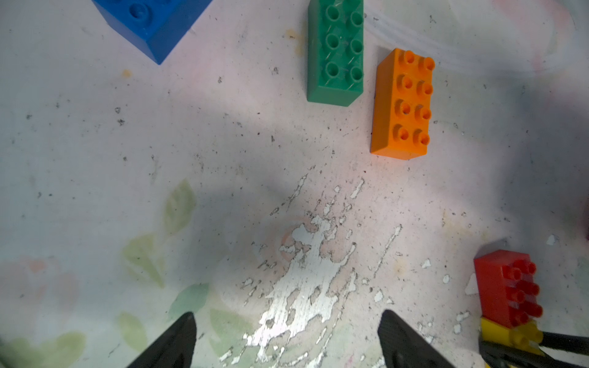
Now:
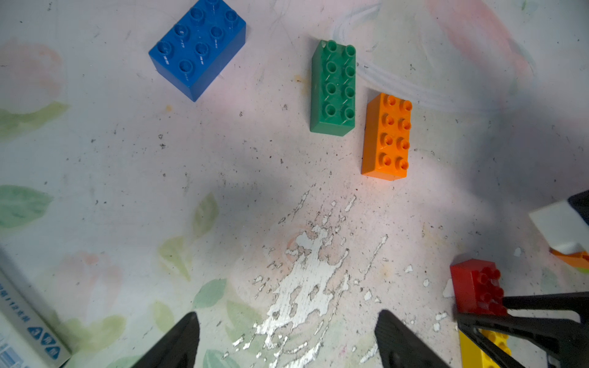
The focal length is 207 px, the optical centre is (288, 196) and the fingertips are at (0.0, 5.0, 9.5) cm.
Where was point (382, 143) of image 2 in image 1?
[397, 113]
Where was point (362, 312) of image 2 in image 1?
[372, 315]
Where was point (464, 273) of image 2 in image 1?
[491, 267]
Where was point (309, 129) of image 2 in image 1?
[306, 98]
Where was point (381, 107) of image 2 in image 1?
[396, 66]
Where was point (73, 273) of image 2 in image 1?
[15, 283]
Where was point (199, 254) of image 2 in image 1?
[174, 256]
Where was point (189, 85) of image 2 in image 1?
[146, 38]
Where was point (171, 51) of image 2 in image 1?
out of view
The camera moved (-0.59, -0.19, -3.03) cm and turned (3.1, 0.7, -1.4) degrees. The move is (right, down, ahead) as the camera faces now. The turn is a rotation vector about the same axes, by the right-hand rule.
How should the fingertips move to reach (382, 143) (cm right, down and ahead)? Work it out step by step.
In image 1: (397, 113)
Lens distortion: small
Corrected for the turn = (397, 113) rotated by (-3.1, -0.7, 1.4) degrees = (394, 129)
Shift in y = 129 − 143 = -14 px
Pixels from centre = 129 − 196 = -67 px
Depth = (focal length × move down − pixels from centre × move ahead) ÷ shift = (207 × (-0.19) − (-67) × (-3.03)) ÷ (-14) = (-39.33 − 203.01) ÷ (-14) = -242.34 ÷ (-14) = 17.3 cm
Right of the camera ≈ 7.9 cm
Down from the camera ≈ -4.1 cm
From the fingertips = (right, down, depth) − fingertips = (7.9, -4.1, 17.3) − (0.0, 5.0, 9.5) = (7.9, -9.1, 7.8) cm
Would closing now pinch that exact spot? no
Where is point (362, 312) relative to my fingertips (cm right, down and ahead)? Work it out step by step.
In image 1: (372, 315)
Lens distortion: small
Corrected for the turn = (372, 315) rotated by (-3.1, -0.7, 1.4) degrees = (369, 332)
Shift in y = 332 − 312 = 20 px
Pixels from centre = 332 − 196 = 136 px
Depth = (focal length × move down − pixels from centre × move ahead) ÷ shift = (207 × (-0.19) − 136 × (-3.03)) ÷ 20 = (-39.33 − (-412.08)) ÷ 20 = 372.75 ÷ 20 = 18.6 cm
Right of the camera ≈ 6.7 cm
Down from the camera ≈ 9.7 cm
From the fingertips = (right, down, depth) − fingertips = (6.7, 9.7, 18.6) − (0.0, 5.0, 9.5) = (6.7, 4.7, 9.1) cm
Would closing now pinch that exact spot? no
